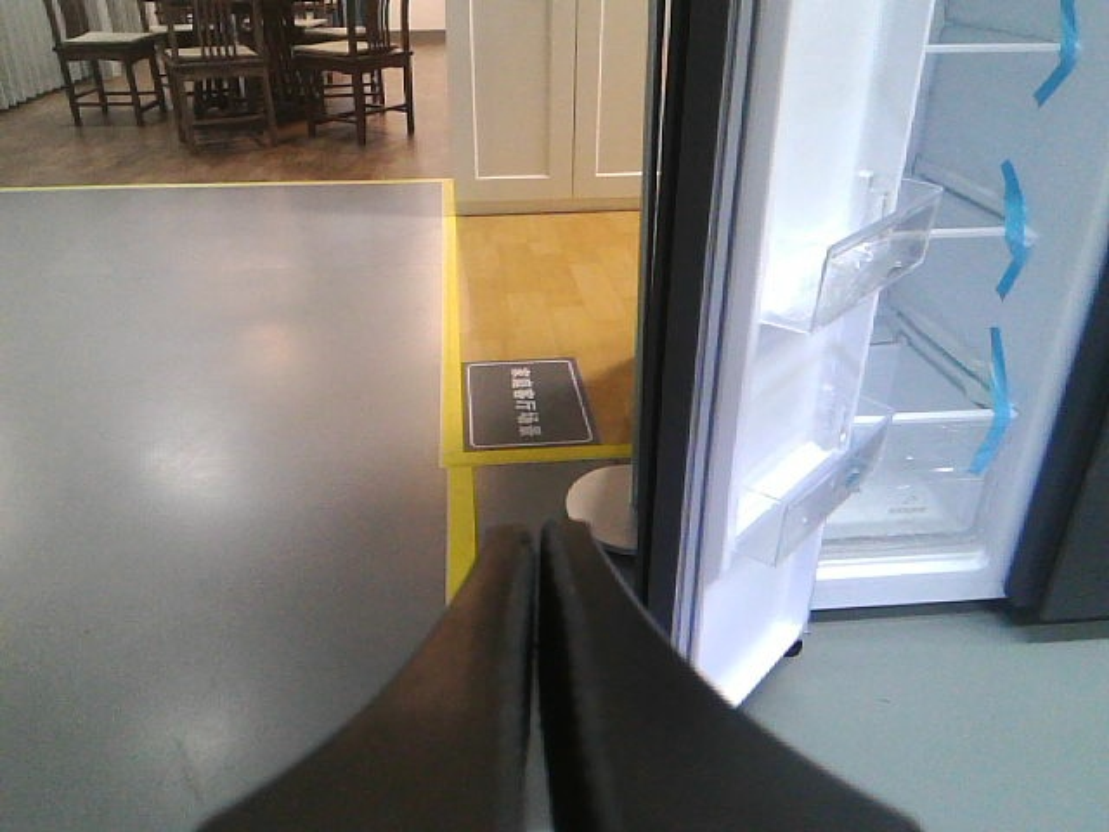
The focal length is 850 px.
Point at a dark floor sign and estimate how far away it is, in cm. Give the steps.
Pixel: (527, 403)
Endpoints: (465, 406), (585, 402)
Apparent span = sqrt((585 - 465)^2 + (406 - 402)^2) = 120 px
Actual span ≈ 28.8 cm
Depth = focal length * actual span / apparent span = 850 * 28.8 / 120 = 204.0 cm
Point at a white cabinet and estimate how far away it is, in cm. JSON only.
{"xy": [544, 96], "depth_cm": 343.6}
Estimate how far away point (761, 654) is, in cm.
121.0
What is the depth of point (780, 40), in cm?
68.8
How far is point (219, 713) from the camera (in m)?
1.265
